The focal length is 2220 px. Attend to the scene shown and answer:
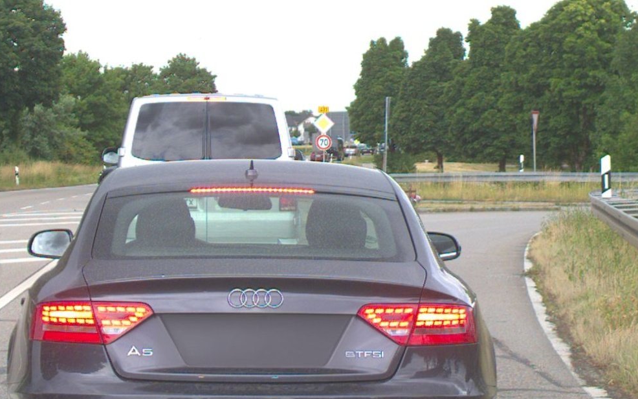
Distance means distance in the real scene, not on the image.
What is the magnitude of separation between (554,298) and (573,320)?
7.83 ft

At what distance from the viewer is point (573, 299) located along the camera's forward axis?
20.5 metres

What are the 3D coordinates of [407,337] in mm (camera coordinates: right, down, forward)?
(300, 461, 7523)

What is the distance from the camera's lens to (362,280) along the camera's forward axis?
758 cm

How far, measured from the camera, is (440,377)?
24.7ft

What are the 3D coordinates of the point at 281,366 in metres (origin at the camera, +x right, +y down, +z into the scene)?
(-0.13, 0.56, 7.55)

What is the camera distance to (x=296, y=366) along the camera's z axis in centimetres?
757

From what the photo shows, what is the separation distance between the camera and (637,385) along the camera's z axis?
44.3 feet

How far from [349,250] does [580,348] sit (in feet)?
28.7

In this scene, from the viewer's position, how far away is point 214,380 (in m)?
7.47

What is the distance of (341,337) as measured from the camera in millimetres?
7510

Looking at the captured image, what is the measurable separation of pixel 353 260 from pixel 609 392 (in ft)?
18.7

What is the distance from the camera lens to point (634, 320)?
15506mm

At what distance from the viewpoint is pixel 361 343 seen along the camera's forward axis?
24.7 feet

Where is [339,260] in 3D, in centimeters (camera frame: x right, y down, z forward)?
(7, 21, 780)

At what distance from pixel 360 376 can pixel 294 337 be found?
0.84 ft
